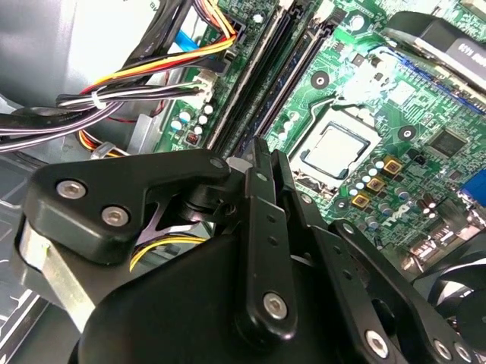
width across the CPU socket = 2.2 inches
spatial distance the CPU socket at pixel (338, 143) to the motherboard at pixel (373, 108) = 1.3 inches
